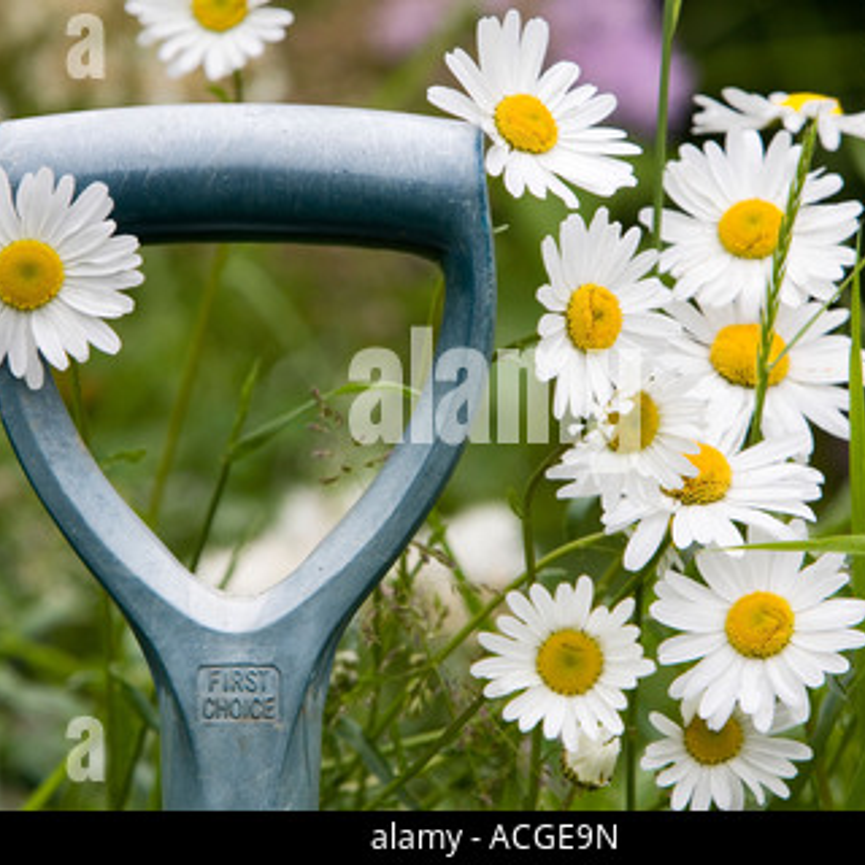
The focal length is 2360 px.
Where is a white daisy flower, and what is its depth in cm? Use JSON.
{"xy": [798, 114], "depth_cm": 60.3}
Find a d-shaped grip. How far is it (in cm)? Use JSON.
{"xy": [368, 539], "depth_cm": 54.3}
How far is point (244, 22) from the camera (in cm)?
61.8
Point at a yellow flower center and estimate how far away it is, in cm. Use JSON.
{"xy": [28, 274], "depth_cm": 52.9}
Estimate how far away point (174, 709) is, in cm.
54.3
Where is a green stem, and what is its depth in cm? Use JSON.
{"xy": [779, 279], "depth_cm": 54.0}
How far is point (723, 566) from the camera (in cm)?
54.3
